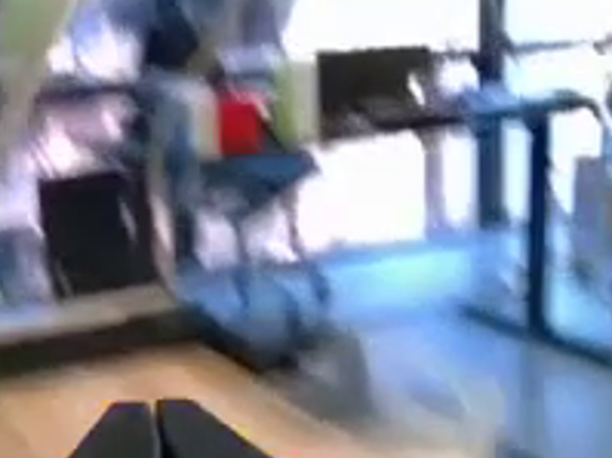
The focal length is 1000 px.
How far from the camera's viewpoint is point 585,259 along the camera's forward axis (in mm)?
4177

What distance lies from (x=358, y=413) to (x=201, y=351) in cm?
22.7

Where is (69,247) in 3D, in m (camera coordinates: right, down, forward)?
(-0.803, 0.061, 3.304)

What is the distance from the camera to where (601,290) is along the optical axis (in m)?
4.16

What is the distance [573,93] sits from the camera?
3.35m

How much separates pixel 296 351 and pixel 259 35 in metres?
3.55

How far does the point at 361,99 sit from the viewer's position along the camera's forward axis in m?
2.96

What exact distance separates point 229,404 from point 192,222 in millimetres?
3128

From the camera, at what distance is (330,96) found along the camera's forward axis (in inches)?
112.59

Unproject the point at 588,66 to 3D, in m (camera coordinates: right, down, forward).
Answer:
(1.234, -0.736, 4.962)

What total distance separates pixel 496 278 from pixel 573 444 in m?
1.53

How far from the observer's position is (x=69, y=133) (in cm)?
356.6

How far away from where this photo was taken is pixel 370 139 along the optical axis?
2878mm

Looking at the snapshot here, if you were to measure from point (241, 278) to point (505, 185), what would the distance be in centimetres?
138.3

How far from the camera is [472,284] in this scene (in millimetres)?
4225

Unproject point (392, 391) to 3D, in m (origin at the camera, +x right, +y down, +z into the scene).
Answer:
(0.046, 0.095, 0.598)

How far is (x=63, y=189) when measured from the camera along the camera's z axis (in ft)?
10.72

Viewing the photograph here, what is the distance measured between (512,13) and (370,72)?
6.679 feet
